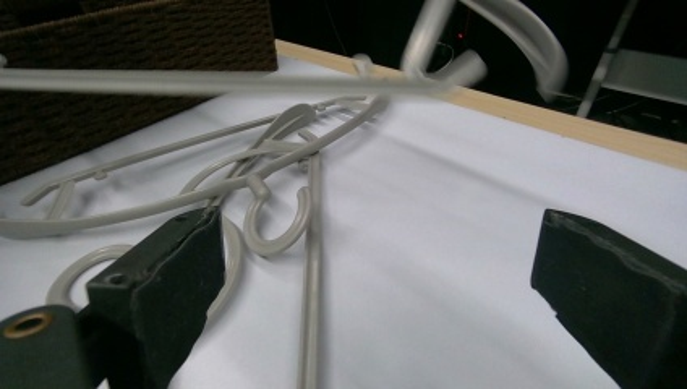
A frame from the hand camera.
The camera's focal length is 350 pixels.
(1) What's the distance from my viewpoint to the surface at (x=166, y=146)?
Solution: 36.7 centimeters
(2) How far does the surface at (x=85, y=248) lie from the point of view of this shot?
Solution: 27.9 centimeters
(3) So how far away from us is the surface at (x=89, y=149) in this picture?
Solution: 38.3 centimeters
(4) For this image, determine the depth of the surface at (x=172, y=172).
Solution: 35.0 centimeters
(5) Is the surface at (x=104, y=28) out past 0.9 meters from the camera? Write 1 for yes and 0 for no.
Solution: 0
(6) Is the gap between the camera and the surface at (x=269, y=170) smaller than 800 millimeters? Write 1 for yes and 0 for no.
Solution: 1
